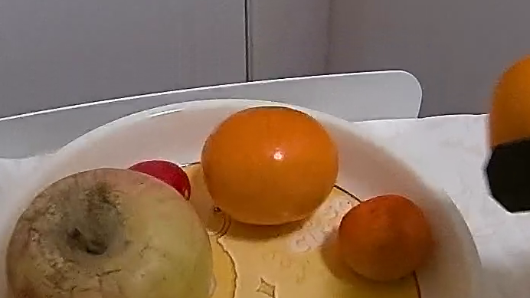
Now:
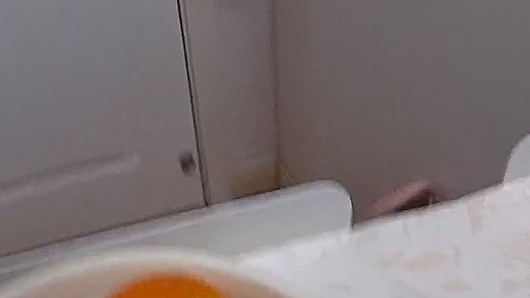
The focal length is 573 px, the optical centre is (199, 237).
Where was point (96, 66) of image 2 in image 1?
[160, 4]
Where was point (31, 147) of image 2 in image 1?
[87, 76]
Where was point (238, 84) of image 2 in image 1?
[293, 38]
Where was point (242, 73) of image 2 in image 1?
[298, 27]
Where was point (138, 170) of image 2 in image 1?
hidden
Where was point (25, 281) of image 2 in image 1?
[139, 112]
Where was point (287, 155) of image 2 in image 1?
hidden
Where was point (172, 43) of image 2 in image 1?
out of view
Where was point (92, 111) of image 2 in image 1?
[150, 47]
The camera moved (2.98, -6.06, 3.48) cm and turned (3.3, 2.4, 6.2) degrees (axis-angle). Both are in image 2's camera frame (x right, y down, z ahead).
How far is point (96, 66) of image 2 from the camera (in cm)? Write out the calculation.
Match in image 1: (160, 4)
Lens distortion: too large to triangulate
Depth ≈ 109.4 cm
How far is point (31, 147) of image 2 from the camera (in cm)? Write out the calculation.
Match in image 1: (87, 76)
Lens distortion: too large to triangulate
Depth ≈ 117.8 cm
